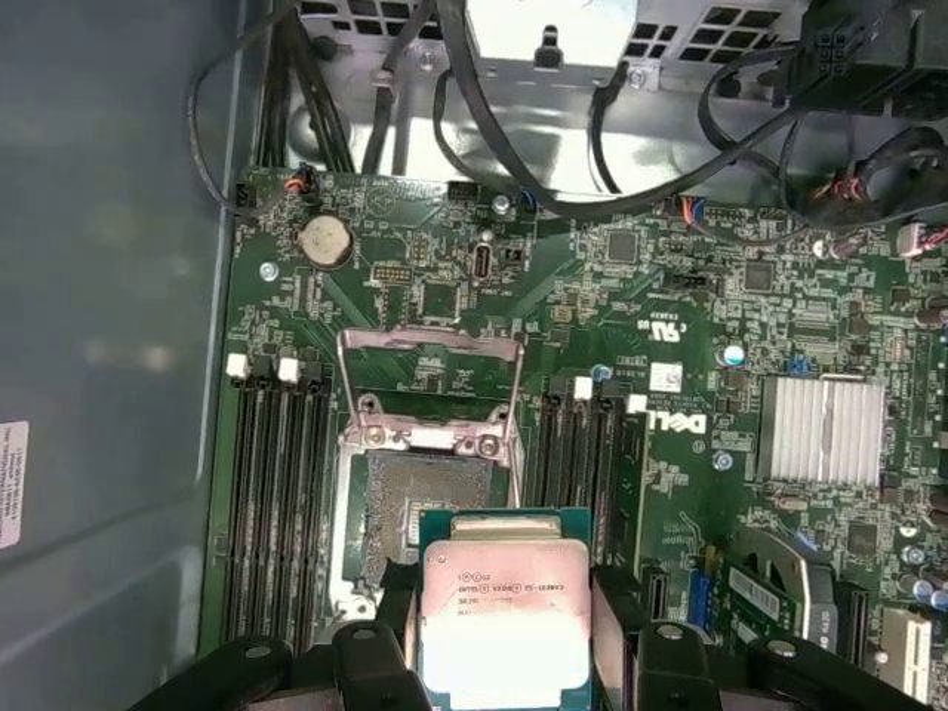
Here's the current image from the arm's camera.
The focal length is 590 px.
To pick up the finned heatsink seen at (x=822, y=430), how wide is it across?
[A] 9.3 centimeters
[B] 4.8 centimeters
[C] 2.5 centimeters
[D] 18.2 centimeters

B

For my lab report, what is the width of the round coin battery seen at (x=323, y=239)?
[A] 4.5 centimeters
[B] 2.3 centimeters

B

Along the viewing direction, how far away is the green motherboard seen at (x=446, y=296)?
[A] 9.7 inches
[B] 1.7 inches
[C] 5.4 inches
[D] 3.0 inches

A

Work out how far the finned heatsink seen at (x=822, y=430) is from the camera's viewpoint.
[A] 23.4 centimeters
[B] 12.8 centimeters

A

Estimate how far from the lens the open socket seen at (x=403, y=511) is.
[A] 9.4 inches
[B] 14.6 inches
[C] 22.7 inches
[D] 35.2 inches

A

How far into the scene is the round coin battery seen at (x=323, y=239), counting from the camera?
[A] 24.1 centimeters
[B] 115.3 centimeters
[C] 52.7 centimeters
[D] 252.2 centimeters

A

